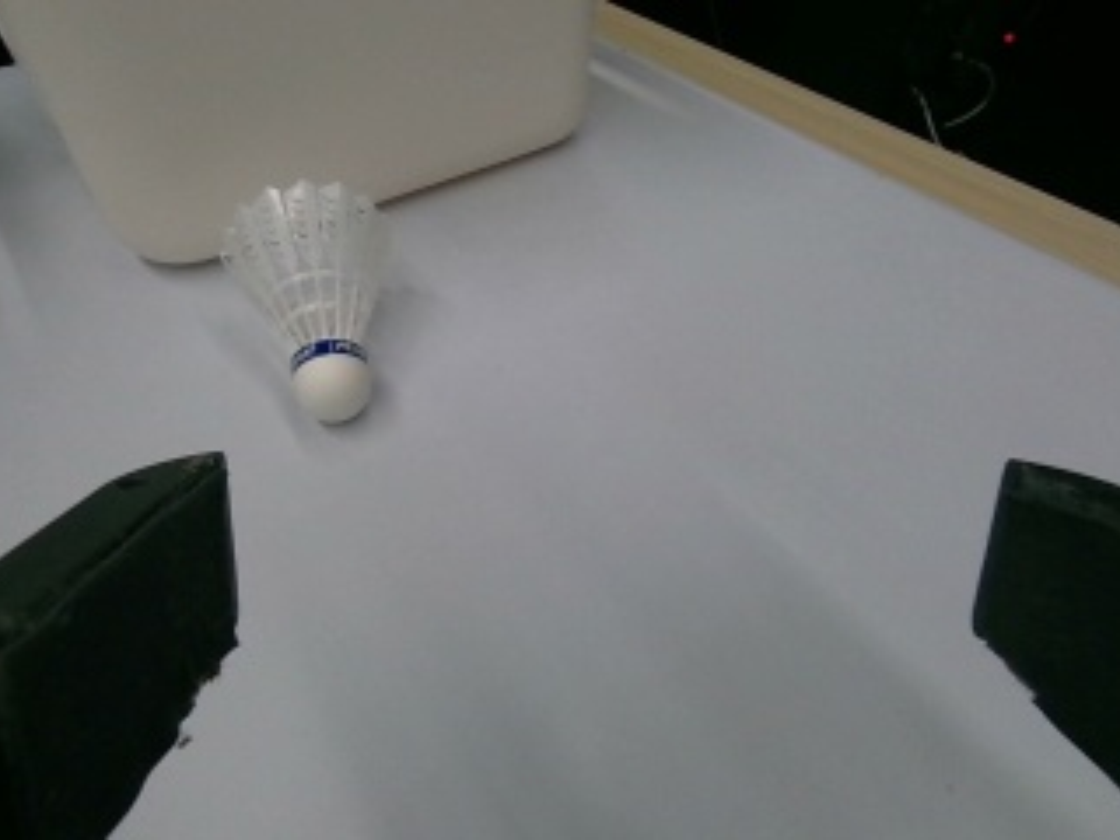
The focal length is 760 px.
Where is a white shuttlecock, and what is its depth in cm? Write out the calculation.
Pixel: (302, 239)
Endpoints: (275, 190), (366, 356)
Apparent size = √((366 − 275)² + (356 − 190)²) = 189 px
Real size ≈ 6.8 cm
Depth = focal length × real size / apparent size = 760 × 6.8 / 189 = 27.3 cm
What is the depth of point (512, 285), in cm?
32.6
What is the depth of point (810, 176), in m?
0.38
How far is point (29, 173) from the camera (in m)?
0.40
